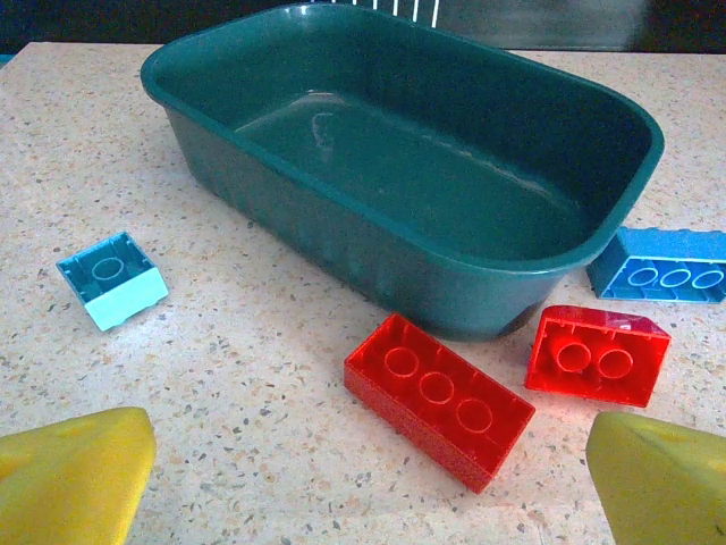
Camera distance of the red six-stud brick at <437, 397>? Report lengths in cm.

Around 15.8 centimetres

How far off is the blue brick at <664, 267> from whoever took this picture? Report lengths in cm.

Around 20.4 centimetres

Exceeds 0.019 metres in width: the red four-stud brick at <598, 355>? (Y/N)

Y

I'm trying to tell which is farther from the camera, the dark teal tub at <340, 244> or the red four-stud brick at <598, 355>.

The dark teal tub

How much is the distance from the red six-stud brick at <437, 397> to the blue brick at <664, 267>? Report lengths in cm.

Around 13.2 centimetres

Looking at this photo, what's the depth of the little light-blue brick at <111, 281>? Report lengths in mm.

Around 187 millimetres

